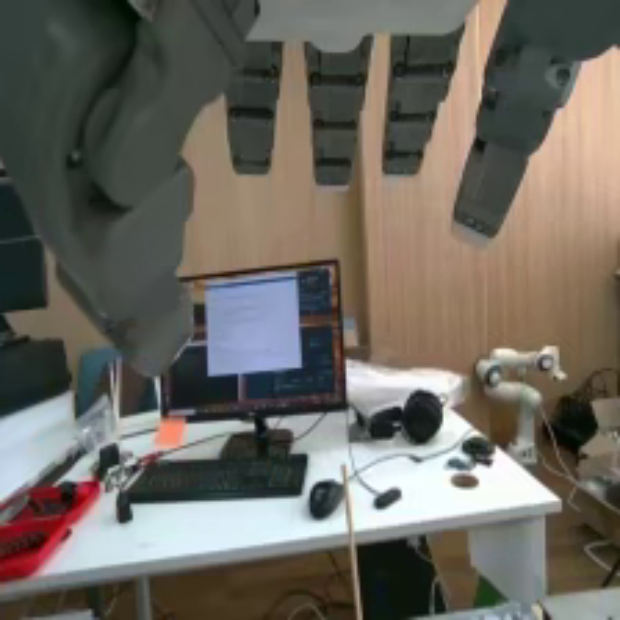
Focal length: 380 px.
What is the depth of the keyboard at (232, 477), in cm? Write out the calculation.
Physical size ≈ 42.0 cm
Opposite edges: (133, 482), (302, 475)
Size in pixels = √((302 − 133)² + (482 − 475)²) = 169 px
Distance from the camera = focal length × physical size / size in pixels = 380 × 42.0 / 169 = 94.4 cm
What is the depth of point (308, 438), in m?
1.12
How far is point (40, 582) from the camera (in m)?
0.68
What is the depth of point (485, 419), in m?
2.59
